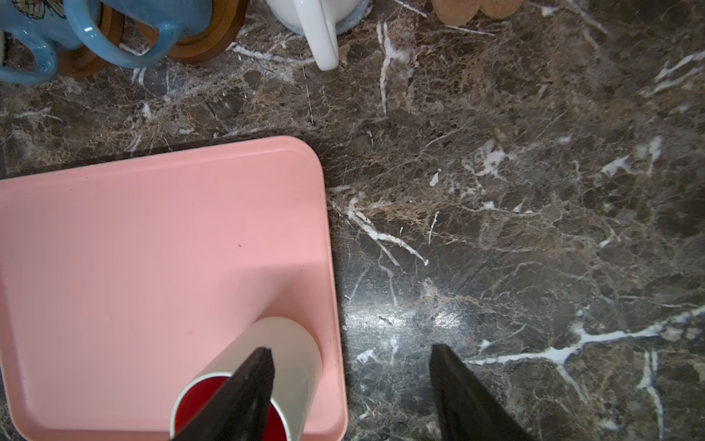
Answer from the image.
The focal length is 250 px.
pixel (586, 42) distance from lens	7.4 in
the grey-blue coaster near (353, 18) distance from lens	8.1 in
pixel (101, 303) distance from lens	10.2 in
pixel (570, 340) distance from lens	8.0 in
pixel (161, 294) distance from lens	9.8 in
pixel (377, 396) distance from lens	9.0 in
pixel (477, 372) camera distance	8.5 in
